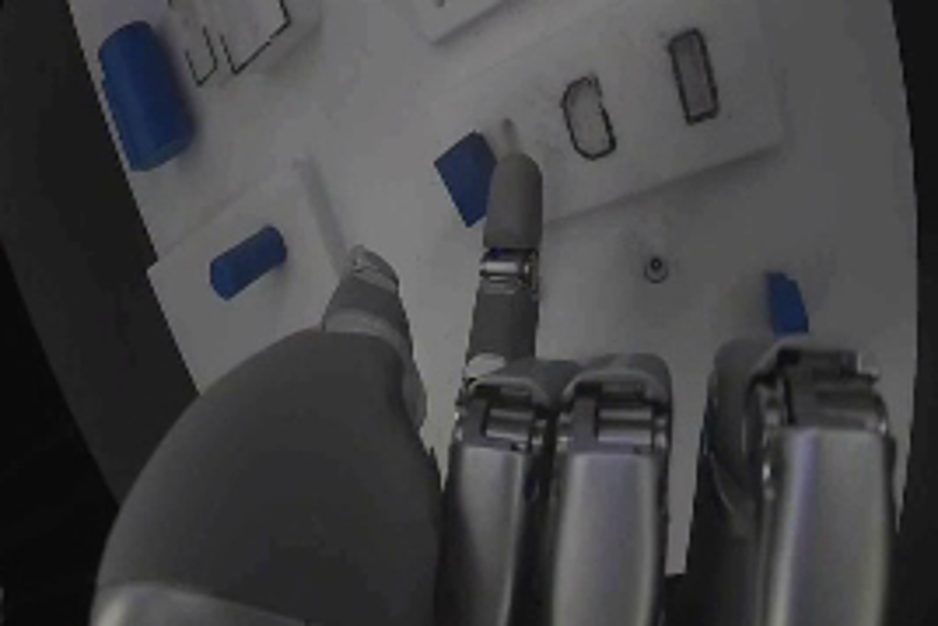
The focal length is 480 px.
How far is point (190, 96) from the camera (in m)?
0.226
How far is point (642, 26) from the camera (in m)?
0.129
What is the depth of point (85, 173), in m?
0.304
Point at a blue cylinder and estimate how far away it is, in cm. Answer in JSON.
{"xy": [138, 82], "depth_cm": 20.4}
